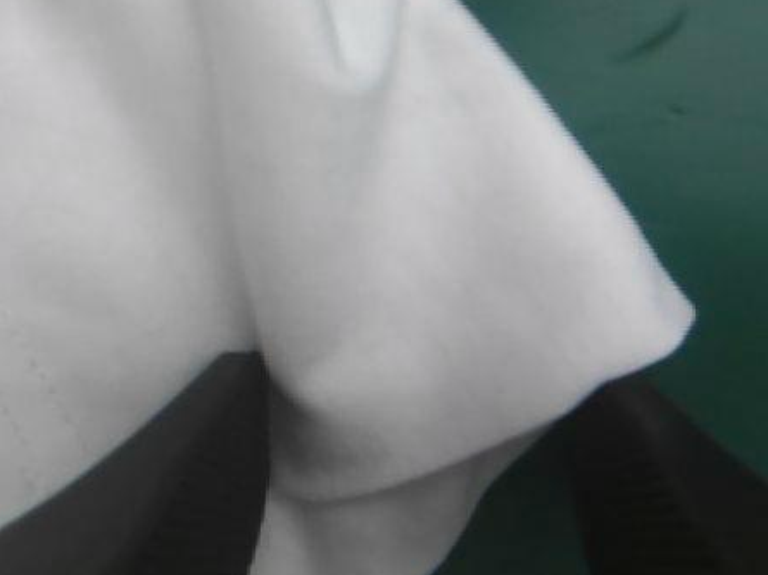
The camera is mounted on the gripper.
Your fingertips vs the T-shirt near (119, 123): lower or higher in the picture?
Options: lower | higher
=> lower
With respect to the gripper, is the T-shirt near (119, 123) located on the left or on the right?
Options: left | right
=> left
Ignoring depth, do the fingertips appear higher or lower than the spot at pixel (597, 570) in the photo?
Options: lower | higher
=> higher
